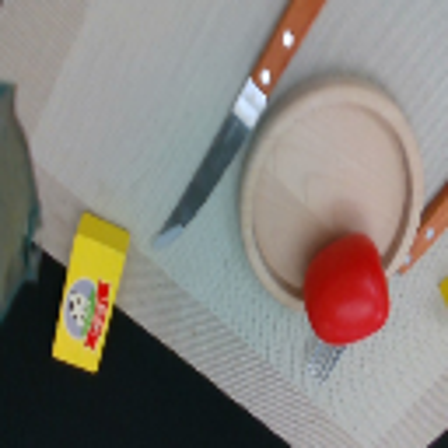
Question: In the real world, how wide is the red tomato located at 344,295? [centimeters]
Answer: 5.0 cm

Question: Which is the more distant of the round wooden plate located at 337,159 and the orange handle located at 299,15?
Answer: the round wooden plate

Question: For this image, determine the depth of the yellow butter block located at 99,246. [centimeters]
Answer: 28.9 cm

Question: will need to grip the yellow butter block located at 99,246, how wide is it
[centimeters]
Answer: 3.3 cm

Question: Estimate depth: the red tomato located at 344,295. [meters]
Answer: 0.272 m

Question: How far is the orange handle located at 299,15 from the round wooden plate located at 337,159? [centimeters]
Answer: 7.7 cm

